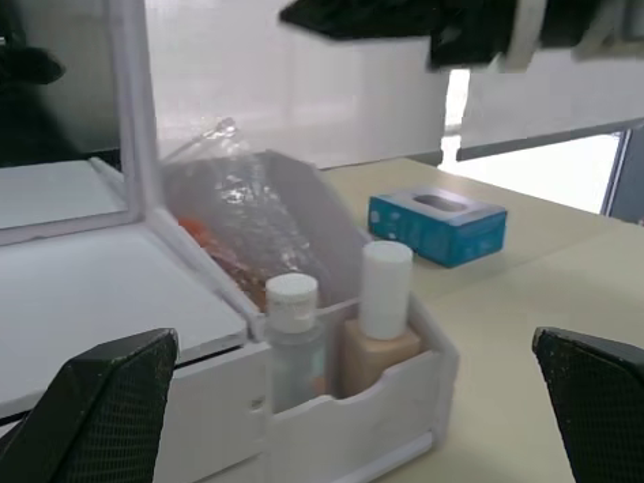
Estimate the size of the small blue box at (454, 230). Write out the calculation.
Real span ≈ 14.9 cm
Edge pixels: (367, 205), (503, 245)
Apparent span = sqrt((503 - 367)^2 + (245 - 205)^2) = 142 px
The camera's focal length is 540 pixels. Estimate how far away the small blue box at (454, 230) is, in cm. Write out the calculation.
Depth = focal length * real span / apparent span = 540 * 14.9 / 142 = 56.7 cm
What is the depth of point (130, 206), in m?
0.273
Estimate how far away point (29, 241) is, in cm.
26.0
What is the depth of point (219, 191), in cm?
35.3
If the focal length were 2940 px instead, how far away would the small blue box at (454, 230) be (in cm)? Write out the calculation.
Depth = focal length * real span / apparent span = 2940 * 14.9 / 142 = 308.5 cm
